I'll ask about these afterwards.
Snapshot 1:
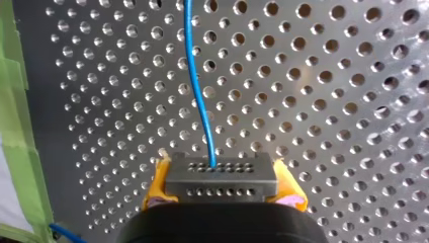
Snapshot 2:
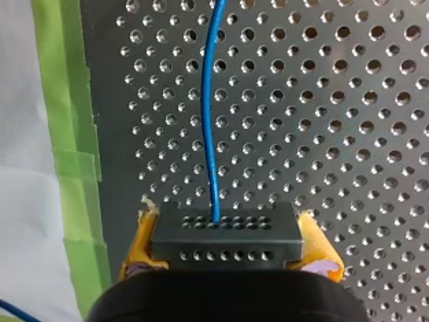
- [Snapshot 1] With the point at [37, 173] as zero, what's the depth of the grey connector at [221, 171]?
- Depth difference is -196 millimetres.
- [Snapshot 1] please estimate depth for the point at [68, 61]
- I'd say 252 millimetres.
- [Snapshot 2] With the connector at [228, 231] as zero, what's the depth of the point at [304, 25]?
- It's 145 millimetres farther away.
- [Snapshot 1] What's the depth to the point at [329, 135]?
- Somewhere near 220 millimetres.
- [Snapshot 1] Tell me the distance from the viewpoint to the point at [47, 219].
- 349 millimetres, roughly.
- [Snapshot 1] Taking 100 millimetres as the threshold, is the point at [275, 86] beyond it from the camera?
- yes
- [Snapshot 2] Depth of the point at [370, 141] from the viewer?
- Roughly 281 millimetres.
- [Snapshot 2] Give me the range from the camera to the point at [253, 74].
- Somewhere near 283 millimetres.
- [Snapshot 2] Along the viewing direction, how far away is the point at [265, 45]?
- Depth: 274 millimetres.
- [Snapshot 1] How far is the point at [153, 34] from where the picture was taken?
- Around 223 millimetres.
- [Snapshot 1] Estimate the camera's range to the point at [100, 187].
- 305 millimetres from the camera.
